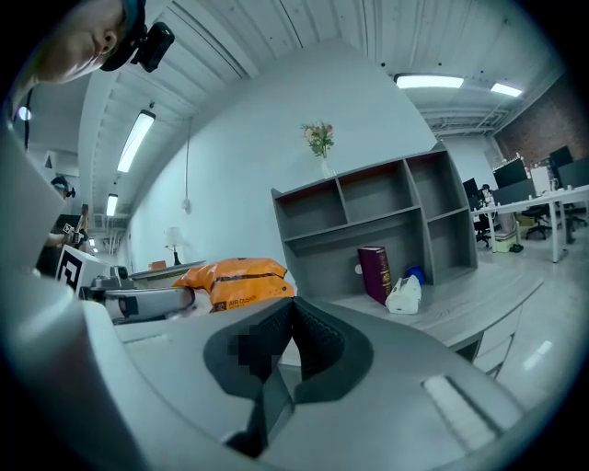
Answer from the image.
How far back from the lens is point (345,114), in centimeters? 65.0
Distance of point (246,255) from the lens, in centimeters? 87.7
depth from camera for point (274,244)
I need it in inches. 31.7
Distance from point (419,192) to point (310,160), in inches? 23.3
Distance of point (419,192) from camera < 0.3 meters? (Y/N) N
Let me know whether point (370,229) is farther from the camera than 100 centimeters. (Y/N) N
